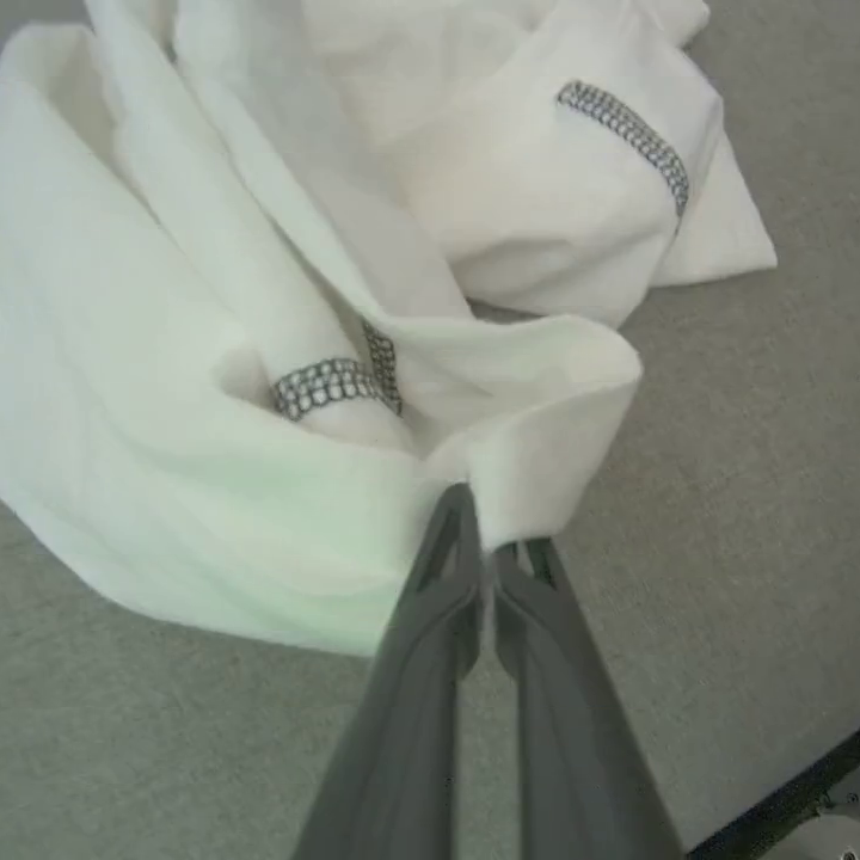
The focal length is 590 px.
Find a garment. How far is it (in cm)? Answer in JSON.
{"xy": [163, 249], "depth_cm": 11.8}
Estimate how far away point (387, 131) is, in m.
0.156
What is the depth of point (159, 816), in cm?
13.6
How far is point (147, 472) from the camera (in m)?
0.115
